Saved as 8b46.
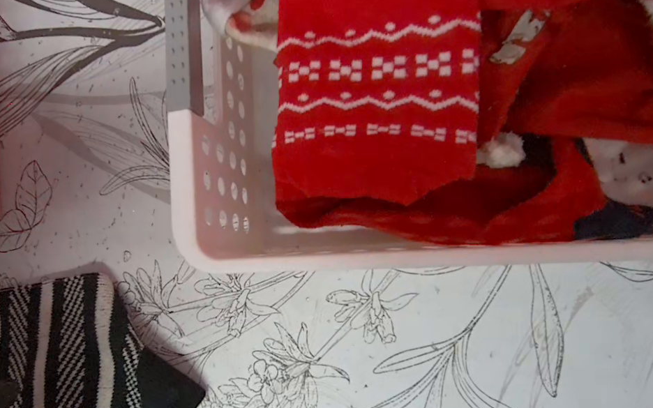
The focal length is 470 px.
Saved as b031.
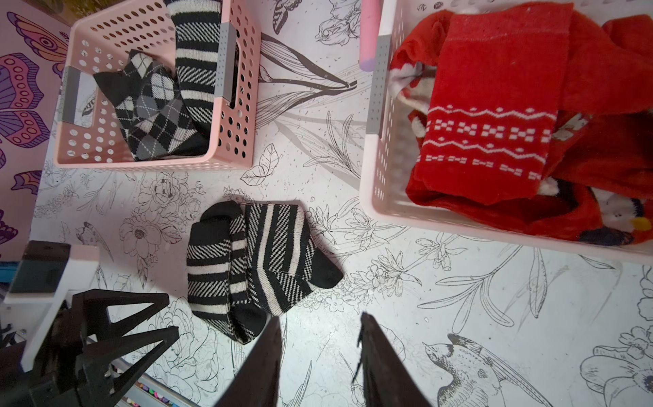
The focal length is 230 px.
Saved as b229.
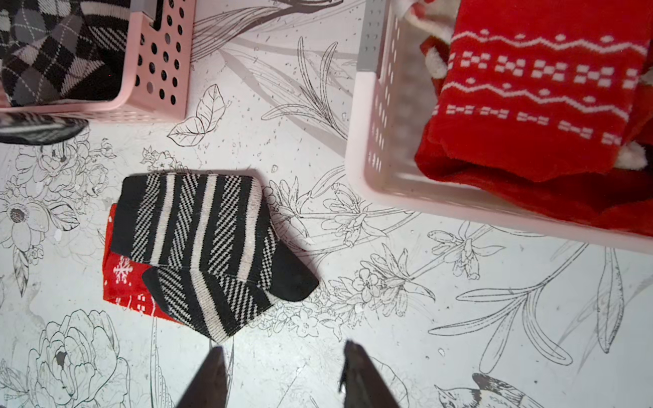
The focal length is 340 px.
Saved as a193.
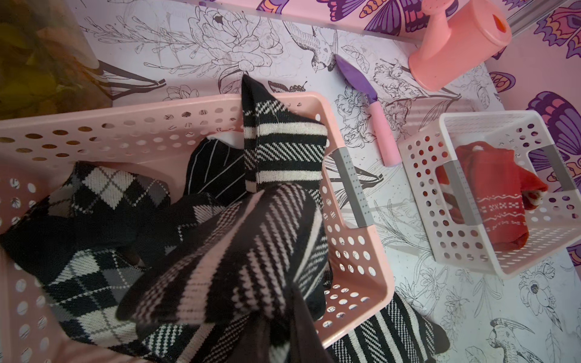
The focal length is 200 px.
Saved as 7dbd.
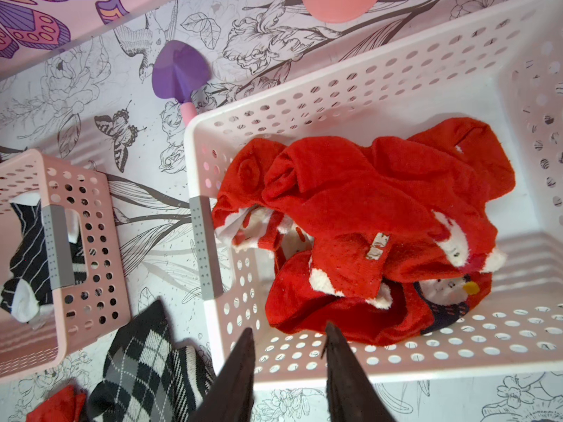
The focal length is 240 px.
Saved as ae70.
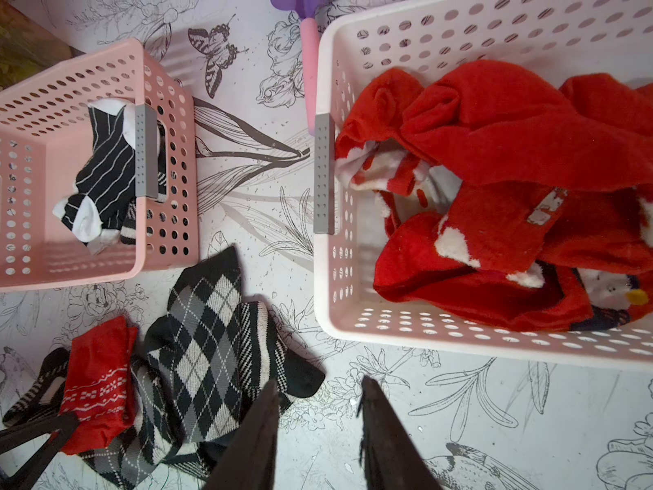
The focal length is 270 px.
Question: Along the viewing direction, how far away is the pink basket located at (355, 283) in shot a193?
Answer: Approximately 0.222 metres.

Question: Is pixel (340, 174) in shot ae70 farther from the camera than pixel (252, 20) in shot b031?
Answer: Nope.

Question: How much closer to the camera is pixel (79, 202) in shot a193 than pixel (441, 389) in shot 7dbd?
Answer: 0.042 metres.

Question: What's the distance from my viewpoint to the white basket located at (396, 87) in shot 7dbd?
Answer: Approximately 0.209 metres.

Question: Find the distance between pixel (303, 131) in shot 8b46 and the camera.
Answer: Approximately 0.197 metres.

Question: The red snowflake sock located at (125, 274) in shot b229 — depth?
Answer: Approximately 0.291 metres.

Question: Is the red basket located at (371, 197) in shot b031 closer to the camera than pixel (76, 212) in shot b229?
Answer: Yep.

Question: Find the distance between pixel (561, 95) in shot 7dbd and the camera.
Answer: Approximately 0.161 metres.

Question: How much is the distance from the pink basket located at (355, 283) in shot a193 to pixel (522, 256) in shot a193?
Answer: Approximately 0.261 metres.

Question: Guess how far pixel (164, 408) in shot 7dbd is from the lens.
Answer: Approximately 0.265 metres.

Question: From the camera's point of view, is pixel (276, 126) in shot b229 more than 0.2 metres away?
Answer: Yep.

